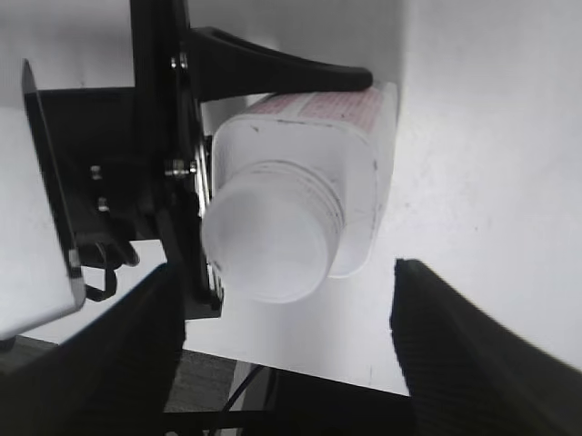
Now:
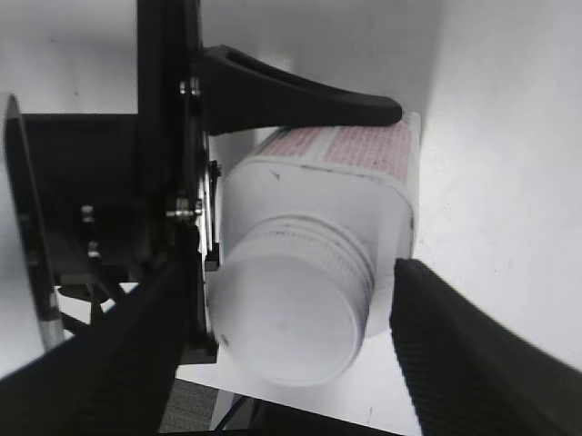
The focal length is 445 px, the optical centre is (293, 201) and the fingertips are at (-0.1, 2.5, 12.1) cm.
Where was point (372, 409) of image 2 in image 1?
[372, 369]
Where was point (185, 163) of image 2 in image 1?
[179, 129]
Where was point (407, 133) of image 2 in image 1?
[379, 97]
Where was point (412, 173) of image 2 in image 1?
[379, 127]
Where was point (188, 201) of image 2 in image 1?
[183, 161]
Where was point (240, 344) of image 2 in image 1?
[233, 266]
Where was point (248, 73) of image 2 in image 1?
[231, 46]
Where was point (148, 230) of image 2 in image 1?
[150, 187]
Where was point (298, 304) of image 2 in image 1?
[277, 228]
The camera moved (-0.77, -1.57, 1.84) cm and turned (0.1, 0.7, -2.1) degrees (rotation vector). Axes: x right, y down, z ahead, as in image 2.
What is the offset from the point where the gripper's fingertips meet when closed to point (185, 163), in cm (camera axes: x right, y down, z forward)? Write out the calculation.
In image 1: (179, 129)
Lens distortion: small
Corrected for the turn = (179, 129) rotated by (-0.1, -0.7, 2.1) degrees = (176, 125)
Disparity in y = 125 - 163 = -38 px
Pixels from centre = 125 - 201 = -76 px
Depth = (focal length * move down - pixels from centre * move ahead) / disparity = (445 * (-1.57) - (-76) * 1.84) / (-38) = (-698.65 - (-139.84)) / (-38) = -558.81 / (-38) = 14.7 cm
Right of the camera = (x - centre x) * depth / focal length = (185 - 293) * 14.7 / 445 = -3.6 cm
Down from the camera = (y - centre y) * depth / focal length = (163 - 201) * 14.7 / 445 = -1.3 cm
From the fingertips = (right, down, depth) - fingertips = (-3.6, -1.3, 14.7) - (-0.1, 2.5, 12.1) = (-3.5, -3.8, 2.6) cm
If I closed now, would that point be between the fingertips? no
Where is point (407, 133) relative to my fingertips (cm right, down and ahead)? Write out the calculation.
In image 1: (379, 97)
Lens distortion: small
Corrected for the turn = (379, 97) rotated by (-0.1, -0.7, 2.1) degrees = (377, 101)
Disparity in y = 101 - 133 = -32 px
Pixels from centre = 101 - 201 = -100 px
Depth = (focal length * move down - pixels from centre * move ahead) / disparity = (445 * (-1.57) - (-100) * 1.84) / (-32) = (-698.65 - (-184)) / (-32) = -514.65 / (-32) = 16.1 cm
Right of the camera = (x - centre x) * depth / focal length = (407 - 293) * 16.1 / 445 = 4.1 cm
Down from the camera = (y - centre y) * depth / focal length = (133 - 201) * 16.1 / 445 = -2.5 cm
From the fingertips = (right, down, depth) - fingertips = (4.1, -2.5, 16.1) - (-0.1, 2.5, 12.1) = (4.2, -5.0, 4.0) cm
If I closed now, would that point be between the fingertips? no
